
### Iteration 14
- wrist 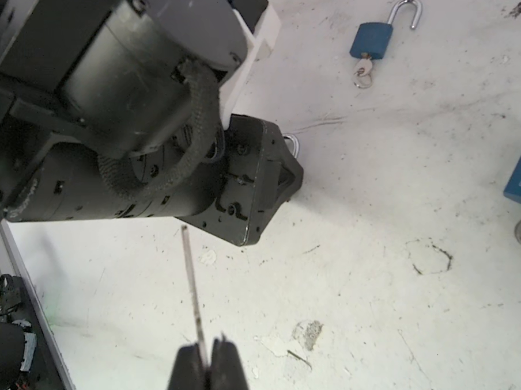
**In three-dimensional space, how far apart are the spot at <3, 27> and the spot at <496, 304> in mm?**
Approximately 254 mm.

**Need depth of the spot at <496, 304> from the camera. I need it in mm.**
I'd say 230 mm.

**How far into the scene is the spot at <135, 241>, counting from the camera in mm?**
385 mm, roughly.

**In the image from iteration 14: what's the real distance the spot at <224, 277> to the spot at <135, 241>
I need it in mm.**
Around 116 mm.


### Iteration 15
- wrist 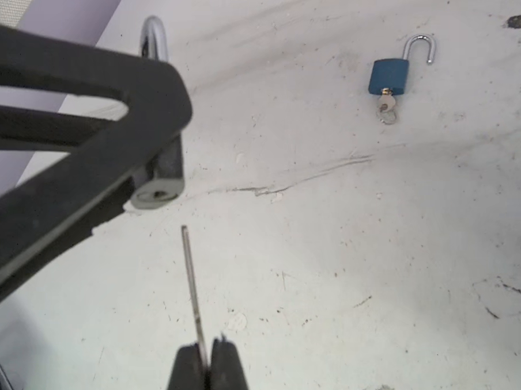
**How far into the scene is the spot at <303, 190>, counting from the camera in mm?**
Approximately 314 mm.

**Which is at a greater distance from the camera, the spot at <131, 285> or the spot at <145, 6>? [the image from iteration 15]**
The spot at <145, 6> is further.

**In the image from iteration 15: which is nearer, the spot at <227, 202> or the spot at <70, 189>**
That would be the spot at <70, 189>.

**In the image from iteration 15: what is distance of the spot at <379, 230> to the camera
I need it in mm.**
Around 280 mm.

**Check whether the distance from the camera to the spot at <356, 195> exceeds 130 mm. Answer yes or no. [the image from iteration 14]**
yes

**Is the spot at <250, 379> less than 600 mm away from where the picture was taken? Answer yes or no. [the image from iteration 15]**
yes

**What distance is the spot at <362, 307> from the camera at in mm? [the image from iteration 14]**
About 262 mm.

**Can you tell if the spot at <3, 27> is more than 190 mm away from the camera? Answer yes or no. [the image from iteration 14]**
no

